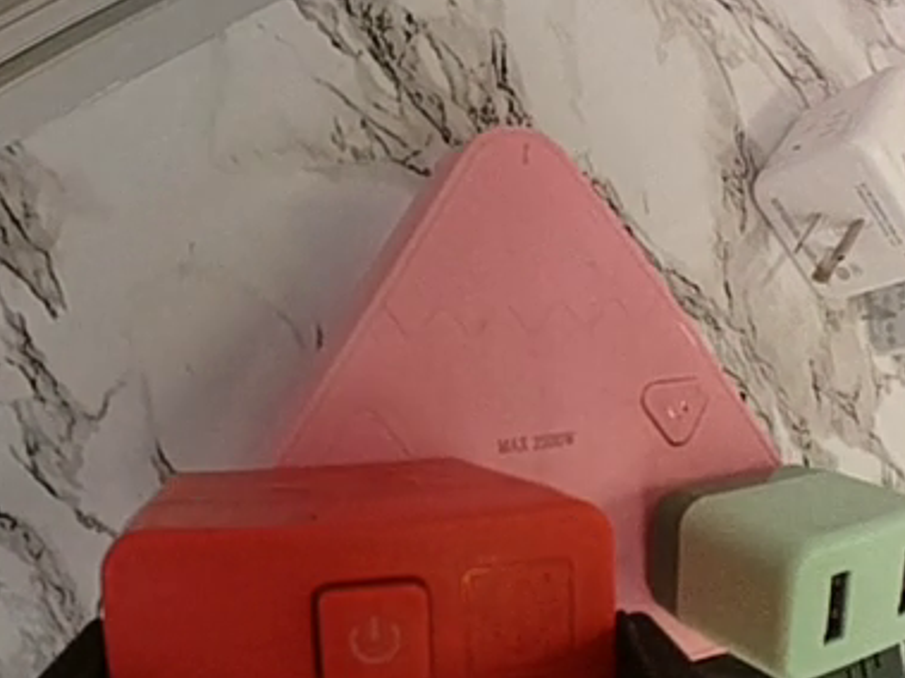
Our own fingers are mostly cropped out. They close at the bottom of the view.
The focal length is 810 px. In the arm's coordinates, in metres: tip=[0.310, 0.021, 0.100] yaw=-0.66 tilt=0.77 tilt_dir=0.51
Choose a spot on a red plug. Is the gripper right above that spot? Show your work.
Red plug: pixel (361, 612)
Spot straight below the gripper: (371, 664)
Offset right in the picture ≈ -0.007 m
Offset up in the picture ≈ 0.011 m
Picture right, in the arm's axes = (cos(yaw), sin(yaw)) = (cos(-0.66), sin(-0.66)) = (0.790, -0.613)
Picture up, in the arm's axes = (-sin(yaw), cos(yaw)) = (0.613, 0.790)
Move = offset right × picture right + offset up × picture up = -0.007 × (0.790, -0.613) + 0.011 × (0.613, 0.790) = (0.001, 0.013) m
Target = tip + move = (0.310, 0.021) + (0.001, 0.013) = (0.311, 0.034) m
Length of the move = √(0.001² + 0.013²) = 0.013 m
Lined up (within 0.02 m)? 0.013 < 0.02, so yes
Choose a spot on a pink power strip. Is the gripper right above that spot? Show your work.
Pink power strip: pixel (516, 313)
Spot straight below the gripper: (371, 664)
Offset right in the picture ≈ 0.040 m
Offset up in the picture ≈ 0.053 m
Picture right, in the arm's axes = (cos(yaw), sin(yaw)) = (cos(-0.66), sin(-0.66)) = (0.790, -0.613)
Picture up, in the arm's axes = (-sin(yaw), cos(yaw)) = (0.613, 0.790)
Move = offset right × picture right + offset up × picture up = 0.040 × (0.790, -0.613) + 0.053 × (0.613, 0.790) = (0.064, 0.017) m
Target = tip + move = (0.310, 0.021) + (0.064, 0.017) = (0.374, 0.038) m
Length of the move = √(0.064² + 0.017²) = 0.066 m
Lined up (within 0.02 m)? 0.066 ≥ 0.02, so no
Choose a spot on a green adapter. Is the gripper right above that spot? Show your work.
Green adapter: pixel (803, 576)
Spot straight below the gripper: (371, 664)
Offset right in the picture ≈ 0.067 m
Offset up in the picture ≈ 0.004 m
Picture right, in the arm's axes = (cos(yaw), sin(yaw)) = (cos(-0.66), sin(-0.66)) = (0.790, -0.613)
Picture up, in the arm's axes = (-sin(yaw), cos(yaw)) = (0.613, 0.790)
Move = offset right × picture right + offset up × picture up = 0.067 × (0.790, -0.613) + 0.004 × (0.613, 0.790) = (0.055, -0.038) m
Target = tip + move = (0.310, 0.021) + (0.055, -0.038) = (0.365, -0.017) m
Length of the move = √(0.055² + (-0.038)²) = 0.067 m
Lined up (within 0.02 m)? 0.067 ≥ 0.02, so no
